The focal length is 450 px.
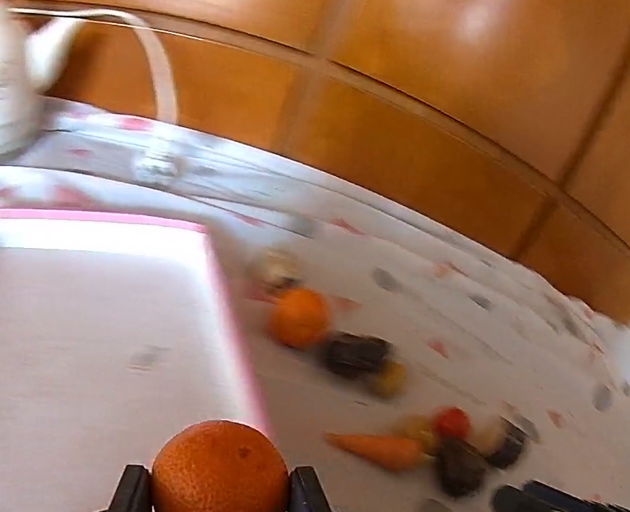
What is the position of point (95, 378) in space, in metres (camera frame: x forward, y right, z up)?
(0.211, -0.117, -0.063)

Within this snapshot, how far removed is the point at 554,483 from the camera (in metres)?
0.324

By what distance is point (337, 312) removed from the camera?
0.371 metres

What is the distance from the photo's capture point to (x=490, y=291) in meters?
0.514

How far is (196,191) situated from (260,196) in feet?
0.244

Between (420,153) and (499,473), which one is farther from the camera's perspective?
(420,153)

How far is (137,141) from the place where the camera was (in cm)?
47.5

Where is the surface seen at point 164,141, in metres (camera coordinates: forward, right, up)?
(0.490, -0.166, 0.139)

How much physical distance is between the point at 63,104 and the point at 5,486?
0.458 metres

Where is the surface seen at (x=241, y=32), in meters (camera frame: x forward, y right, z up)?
(0.470, -0.069, 0.264)

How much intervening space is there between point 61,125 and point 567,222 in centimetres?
71.5

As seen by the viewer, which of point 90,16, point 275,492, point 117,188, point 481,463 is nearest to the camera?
point 275,492

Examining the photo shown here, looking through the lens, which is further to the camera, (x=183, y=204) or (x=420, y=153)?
(x=420, y=153)

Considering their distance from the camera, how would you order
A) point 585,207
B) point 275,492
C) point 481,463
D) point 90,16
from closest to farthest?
point 275,492 → point 481,463 → point 90,16 → point 585,207

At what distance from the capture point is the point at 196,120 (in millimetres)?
516

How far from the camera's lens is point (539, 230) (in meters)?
0.636

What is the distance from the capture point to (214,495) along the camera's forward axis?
9.1cm

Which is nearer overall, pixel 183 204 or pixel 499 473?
pixel 499 473

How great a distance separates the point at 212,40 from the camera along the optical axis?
1.539 ft

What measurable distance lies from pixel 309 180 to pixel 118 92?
25.5 centimetres

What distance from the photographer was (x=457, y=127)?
1.800ft

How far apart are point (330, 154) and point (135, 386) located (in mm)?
410

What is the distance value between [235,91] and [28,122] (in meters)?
0.235
